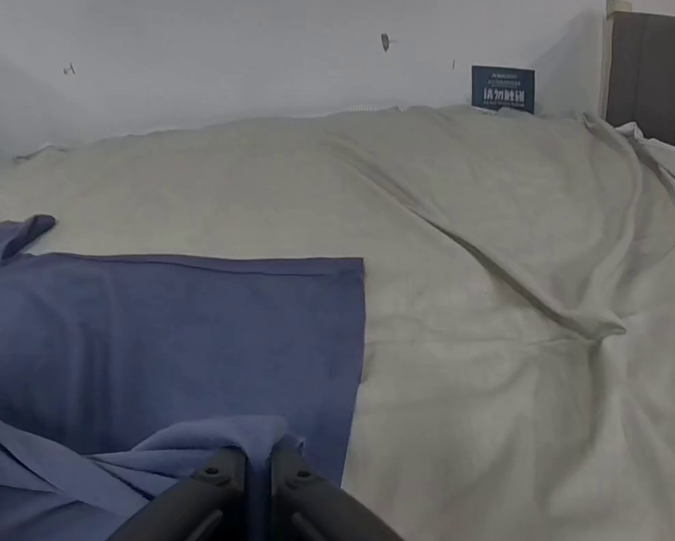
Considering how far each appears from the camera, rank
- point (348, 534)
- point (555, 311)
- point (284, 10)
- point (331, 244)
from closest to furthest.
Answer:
point (348, 534) < point (555, 311) < point (331, 244) < point (284, 10)

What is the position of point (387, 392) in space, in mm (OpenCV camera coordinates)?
(34, 78, 244)

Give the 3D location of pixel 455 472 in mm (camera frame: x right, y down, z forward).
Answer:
(70, 111, 197)

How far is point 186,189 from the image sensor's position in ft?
1.763

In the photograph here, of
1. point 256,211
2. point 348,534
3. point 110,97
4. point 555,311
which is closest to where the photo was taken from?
point 348,534

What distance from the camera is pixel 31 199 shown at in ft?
1.965

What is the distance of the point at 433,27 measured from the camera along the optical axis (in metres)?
0.846

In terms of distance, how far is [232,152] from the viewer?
0.660 meters

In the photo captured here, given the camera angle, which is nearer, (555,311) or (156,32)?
(555,311)

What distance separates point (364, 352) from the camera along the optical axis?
27.3 cm

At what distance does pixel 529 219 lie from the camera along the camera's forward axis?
40.6cm

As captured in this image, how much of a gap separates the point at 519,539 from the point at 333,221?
34.1cm

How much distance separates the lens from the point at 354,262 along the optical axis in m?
0.355

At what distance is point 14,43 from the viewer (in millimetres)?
864

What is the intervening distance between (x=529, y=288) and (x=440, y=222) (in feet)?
0.420

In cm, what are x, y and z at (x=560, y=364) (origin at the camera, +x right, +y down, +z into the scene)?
(16.2, 6.5, 24.9)

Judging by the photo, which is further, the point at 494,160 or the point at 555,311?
the point at 494,160

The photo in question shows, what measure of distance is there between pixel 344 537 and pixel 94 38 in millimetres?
1323

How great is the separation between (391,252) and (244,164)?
341mm

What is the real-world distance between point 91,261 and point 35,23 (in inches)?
45.34

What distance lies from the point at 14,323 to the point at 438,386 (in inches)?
15.13

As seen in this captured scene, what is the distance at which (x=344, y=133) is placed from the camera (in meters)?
0.692

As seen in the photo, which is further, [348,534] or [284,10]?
[284,10]
